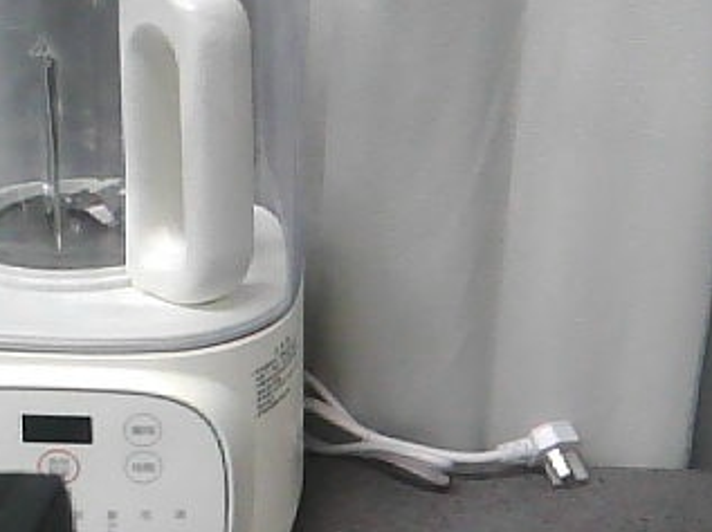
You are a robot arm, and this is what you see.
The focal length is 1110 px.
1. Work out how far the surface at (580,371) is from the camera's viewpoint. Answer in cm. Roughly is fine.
approximately 70 cm
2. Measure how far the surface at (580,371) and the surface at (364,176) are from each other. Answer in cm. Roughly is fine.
approximately 19 cm
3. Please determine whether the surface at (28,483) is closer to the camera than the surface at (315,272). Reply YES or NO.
YES
